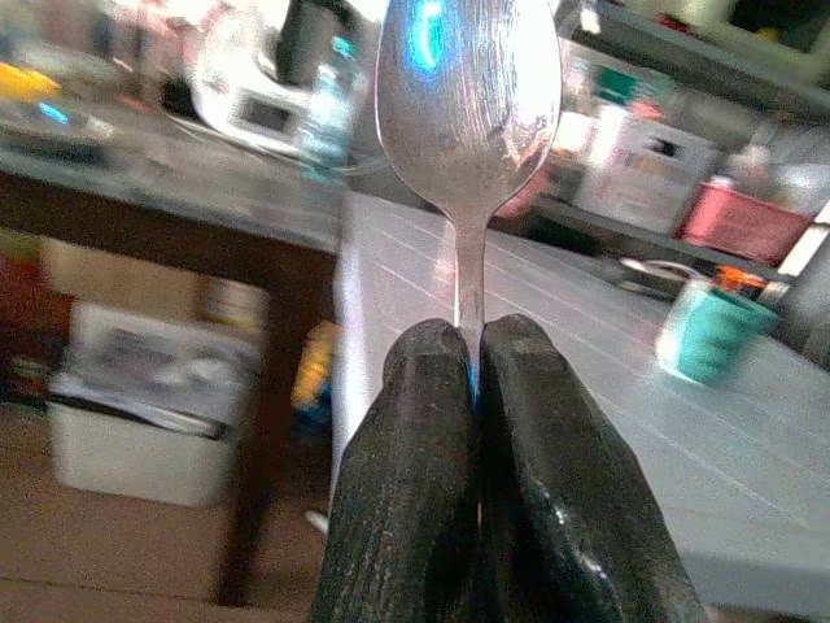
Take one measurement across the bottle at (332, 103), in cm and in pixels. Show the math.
True size ≈ 19.9 cm
Edges: (316, 163), (350, 42)
Size in the image = √((350 − 316)² + (163 − 42)²) = 126 px
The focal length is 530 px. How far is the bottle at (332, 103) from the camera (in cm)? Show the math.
Distance = focal length × true size ÷ size in the image = 530 × 19.9 ÷ 126 = 83.7 cm
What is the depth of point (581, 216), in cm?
101.0
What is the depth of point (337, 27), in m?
0.975
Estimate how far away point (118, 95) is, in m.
1.006
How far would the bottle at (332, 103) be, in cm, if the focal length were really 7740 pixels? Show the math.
Distance = focal length × true size ÷ size in the image = 7740 × 19.9 ÷ 126 = 1222.4 cm
